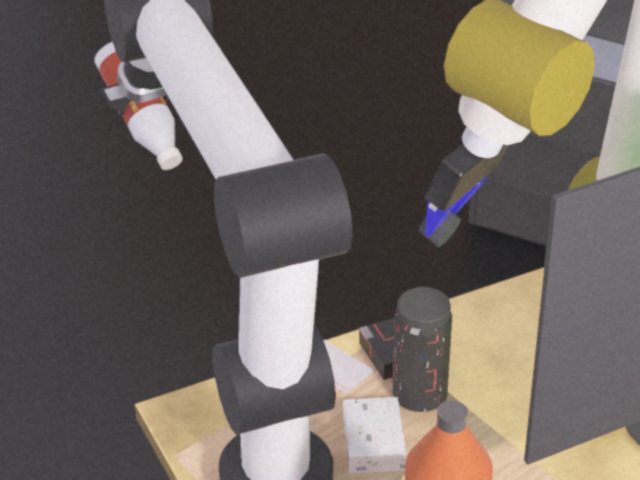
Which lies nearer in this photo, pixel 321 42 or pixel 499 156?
pixel 499 156

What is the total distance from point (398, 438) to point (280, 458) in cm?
16.7

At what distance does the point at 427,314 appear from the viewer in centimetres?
201.4

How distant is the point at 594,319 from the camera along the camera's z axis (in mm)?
1799

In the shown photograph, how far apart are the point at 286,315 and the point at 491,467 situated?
25.9cm

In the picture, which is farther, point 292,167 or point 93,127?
point 93,127

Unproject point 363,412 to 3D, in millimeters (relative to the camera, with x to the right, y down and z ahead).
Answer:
(52, 207, 2063)

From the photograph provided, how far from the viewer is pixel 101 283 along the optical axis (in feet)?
10.988

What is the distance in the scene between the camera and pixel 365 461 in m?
2.015

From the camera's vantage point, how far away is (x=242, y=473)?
198.1 centimetres

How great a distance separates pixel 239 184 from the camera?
1.664m

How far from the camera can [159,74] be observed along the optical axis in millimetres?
1976

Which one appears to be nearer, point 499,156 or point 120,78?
point 499,156

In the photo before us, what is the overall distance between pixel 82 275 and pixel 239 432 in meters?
1.546

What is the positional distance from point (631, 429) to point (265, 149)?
0.628 meters

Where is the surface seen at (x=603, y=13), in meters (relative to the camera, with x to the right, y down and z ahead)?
(0.501, -0.400, 3.039)

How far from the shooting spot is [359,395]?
2127 millimetres
